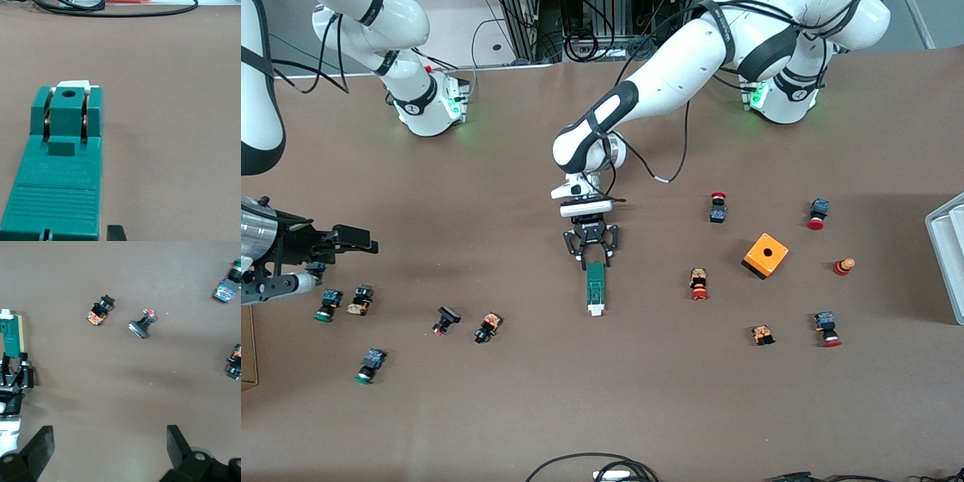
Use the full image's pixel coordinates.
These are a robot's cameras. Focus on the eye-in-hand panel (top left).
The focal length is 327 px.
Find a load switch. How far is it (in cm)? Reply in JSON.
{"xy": [56, 181], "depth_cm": 16.1}
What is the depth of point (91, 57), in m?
0.37
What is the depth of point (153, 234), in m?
0.17
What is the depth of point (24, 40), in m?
0.42
